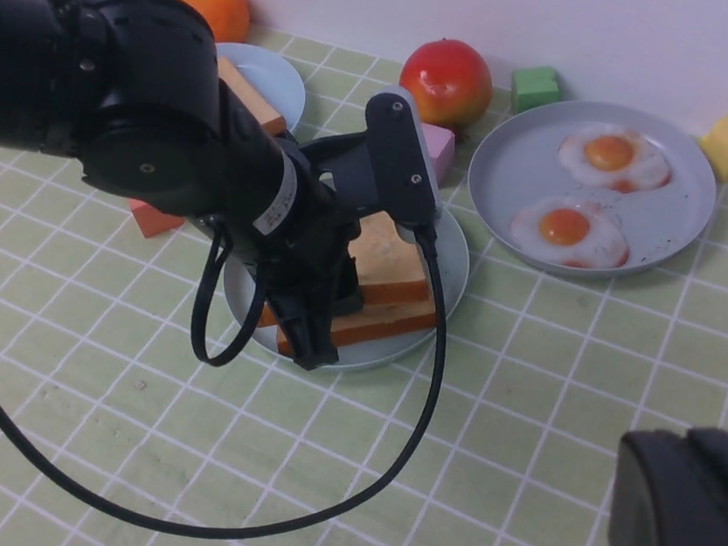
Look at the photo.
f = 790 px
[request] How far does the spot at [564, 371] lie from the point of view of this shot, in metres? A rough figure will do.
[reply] 0.55 m.
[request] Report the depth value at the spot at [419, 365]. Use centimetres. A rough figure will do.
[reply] Estimated at 57 cm.
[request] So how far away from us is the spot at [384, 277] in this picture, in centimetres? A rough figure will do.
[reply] About 56 cm from the camera.
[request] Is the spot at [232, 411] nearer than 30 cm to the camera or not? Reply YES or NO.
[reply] NO
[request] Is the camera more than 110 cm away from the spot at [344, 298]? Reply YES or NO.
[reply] NO
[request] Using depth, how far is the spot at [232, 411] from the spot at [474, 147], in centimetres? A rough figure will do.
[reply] Around 32 cm, point to point.
